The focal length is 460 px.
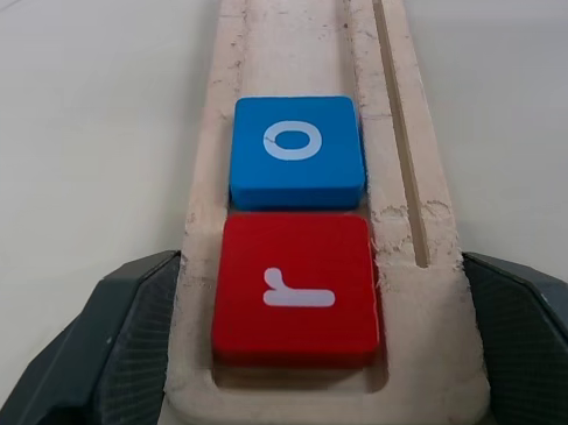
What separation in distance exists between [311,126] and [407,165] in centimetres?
2.6

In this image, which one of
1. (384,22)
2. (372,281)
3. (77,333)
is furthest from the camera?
(384,22)

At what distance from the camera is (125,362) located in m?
0.066

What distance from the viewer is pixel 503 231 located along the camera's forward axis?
0.380 feet

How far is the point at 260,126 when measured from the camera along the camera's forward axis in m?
0.118

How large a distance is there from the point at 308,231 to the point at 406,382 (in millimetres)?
35

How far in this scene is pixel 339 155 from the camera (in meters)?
0.111

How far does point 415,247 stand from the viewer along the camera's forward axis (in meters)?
0.103

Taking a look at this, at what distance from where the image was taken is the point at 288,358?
0.085 m

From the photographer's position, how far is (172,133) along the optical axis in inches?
5.66

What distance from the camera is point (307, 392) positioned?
0.084 m

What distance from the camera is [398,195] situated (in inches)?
4.35

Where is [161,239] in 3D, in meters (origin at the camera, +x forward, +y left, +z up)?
(0.120, 0.032, -0.007)

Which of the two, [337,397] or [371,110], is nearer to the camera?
[337,397]

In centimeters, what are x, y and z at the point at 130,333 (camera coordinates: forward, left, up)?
(6.7, 2.3, -1.8)

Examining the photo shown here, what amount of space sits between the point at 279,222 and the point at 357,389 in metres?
0.037

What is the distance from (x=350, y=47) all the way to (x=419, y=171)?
57mm

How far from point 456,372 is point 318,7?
134 mm

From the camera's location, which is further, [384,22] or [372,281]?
[384,22]

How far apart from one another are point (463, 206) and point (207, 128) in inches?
2.80

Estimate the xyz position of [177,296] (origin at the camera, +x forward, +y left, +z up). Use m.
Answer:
(0.095, 0.022, -0.017)

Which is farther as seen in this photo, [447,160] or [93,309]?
[447,160]

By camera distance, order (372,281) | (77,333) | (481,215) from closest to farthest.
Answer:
(77,333) → (372,281) → (481,215)
